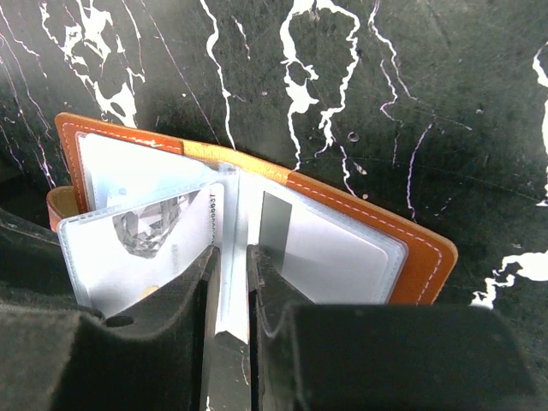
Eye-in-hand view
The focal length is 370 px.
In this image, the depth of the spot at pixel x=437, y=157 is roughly 103 mm.
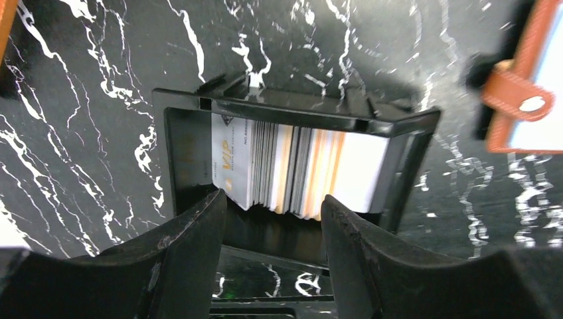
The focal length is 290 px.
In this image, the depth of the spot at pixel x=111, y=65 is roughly 251 mm.
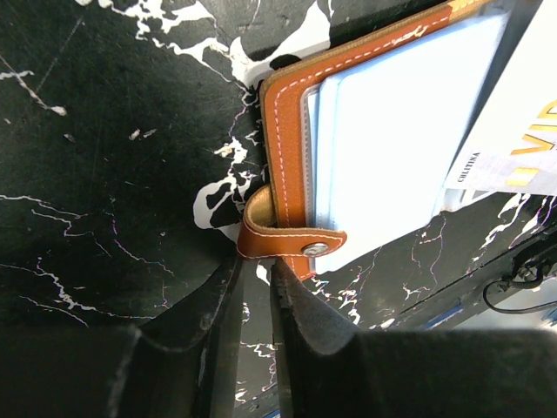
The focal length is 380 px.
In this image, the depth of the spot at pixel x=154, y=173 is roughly 103 mm.
